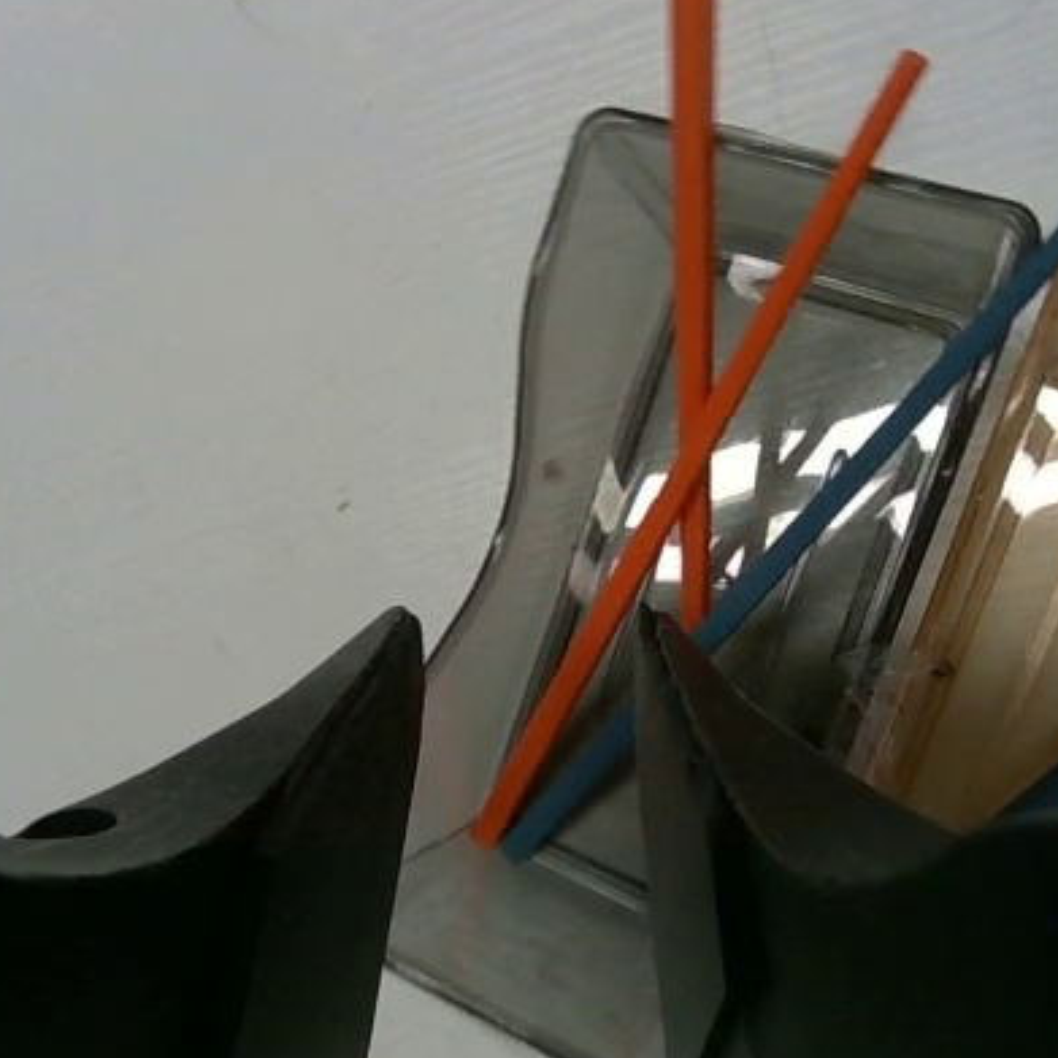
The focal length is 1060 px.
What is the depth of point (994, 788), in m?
0.22
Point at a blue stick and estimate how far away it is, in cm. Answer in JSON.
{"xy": [556, 802], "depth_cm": 23.5}
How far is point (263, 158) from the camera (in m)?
0.28
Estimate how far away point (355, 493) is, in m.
0.27
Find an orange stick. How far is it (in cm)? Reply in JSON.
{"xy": [699, 442], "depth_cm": 19.0}
